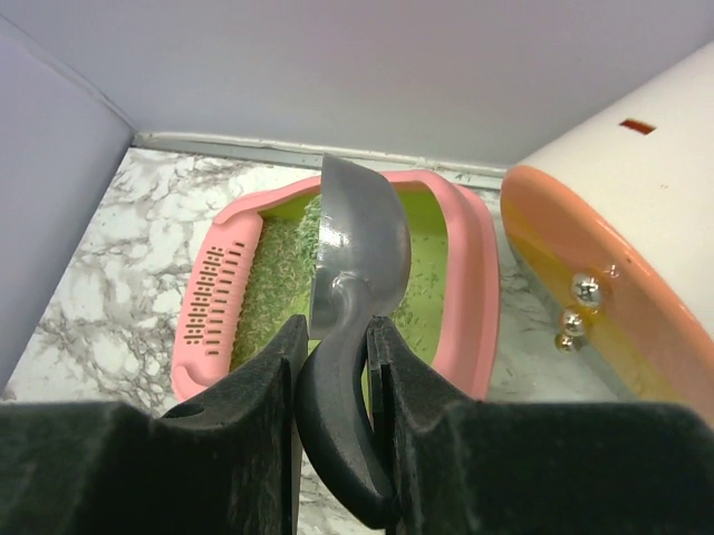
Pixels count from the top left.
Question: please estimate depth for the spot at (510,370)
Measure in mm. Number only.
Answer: 457

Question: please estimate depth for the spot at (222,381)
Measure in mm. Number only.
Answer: 90

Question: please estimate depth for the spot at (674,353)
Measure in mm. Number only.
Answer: 230

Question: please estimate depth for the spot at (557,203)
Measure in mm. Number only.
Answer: 256

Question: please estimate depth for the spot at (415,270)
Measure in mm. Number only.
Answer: 528

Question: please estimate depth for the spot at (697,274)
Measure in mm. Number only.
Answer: 207

